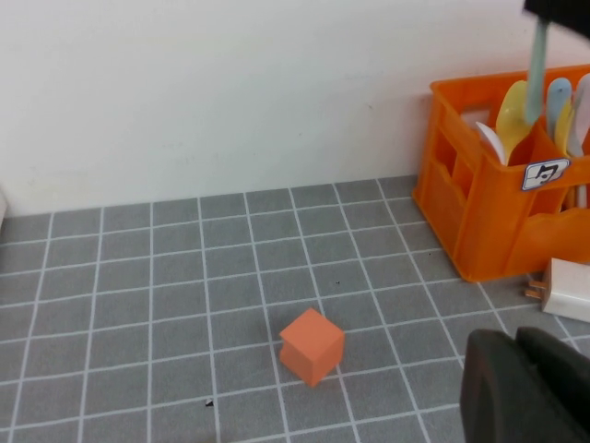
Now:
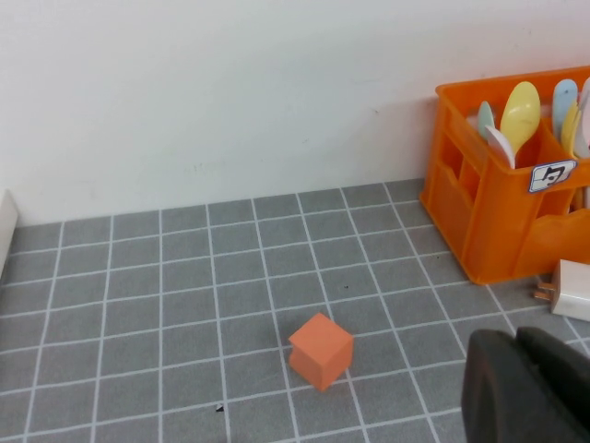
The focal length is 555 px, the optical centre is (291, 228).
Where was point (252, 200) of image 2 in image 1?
[244, 194]
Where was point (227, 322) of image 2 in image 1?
[217, 316]
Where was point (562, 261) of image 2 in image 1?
[554, 260]
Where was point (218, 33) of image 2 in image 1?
[212, 24]
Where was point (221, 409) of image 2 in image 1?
[211, 403]
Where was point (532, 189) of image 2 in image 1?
[525, 187]
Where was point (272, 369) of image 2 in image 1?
[262, 364]
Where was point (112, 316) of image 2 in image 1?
[101, 308]
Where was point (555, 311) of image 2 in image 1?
[546, 309]
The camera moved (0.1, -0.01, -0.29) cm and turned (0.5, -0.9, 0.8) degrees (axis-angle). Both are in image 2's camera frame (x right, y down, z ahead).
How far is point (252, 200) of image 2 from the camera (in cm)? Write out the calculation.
Match in image 1: (244, 194)
Lens distortion: small
Without the rotation = (244, 194) rotated by (-0.5, 0.9, -0.8) degrees = (252, 199)
Shift in y = 199 - 200 = -1 px, too small to triangulate
Depth ≈ 62.3 cm
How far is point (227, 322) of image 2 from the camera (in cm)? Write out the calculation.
Match in image 1: (217, 316)
Lens distortion: small
Without the rotation = (217, 316) rotated by (-0.5, 0.9, -0.8) degrees = (227, 322)
Shift in x = 227 - 227 = 0 px, too small to triangulate
Depth ≈ 49.6 cm
